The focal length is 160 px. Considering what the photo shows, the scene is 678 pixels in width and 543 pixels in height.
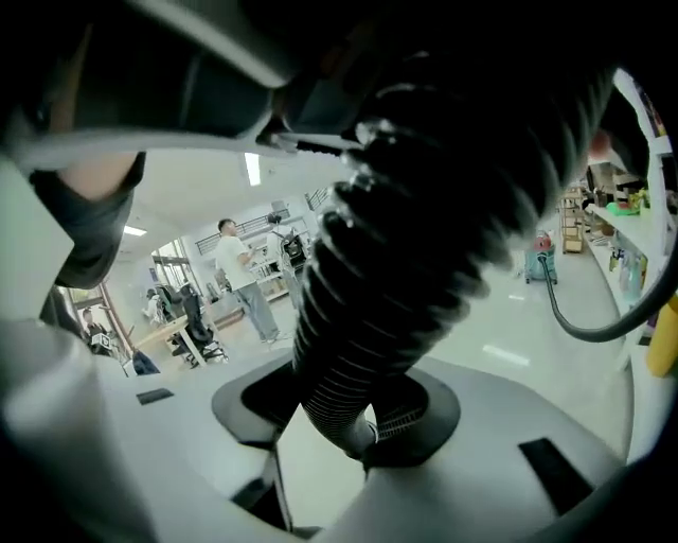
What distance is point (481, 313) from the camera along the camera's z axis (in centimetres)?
109.7
